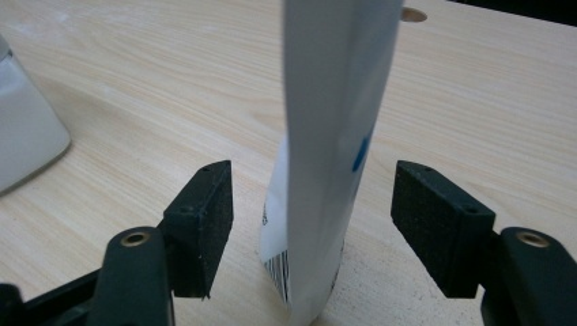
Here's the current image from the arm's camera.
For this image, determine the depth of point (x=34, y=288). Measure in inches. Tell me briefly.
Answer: The z-distance from the camera to point (x=34, y=288) is 5.5 inches.
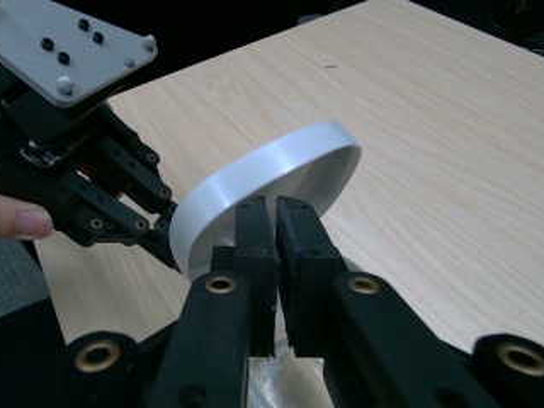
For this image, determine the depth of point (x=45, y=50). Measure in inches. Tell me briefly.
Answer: The z-distance from the camera to point (x=45, y=50) is 5.3 inches.
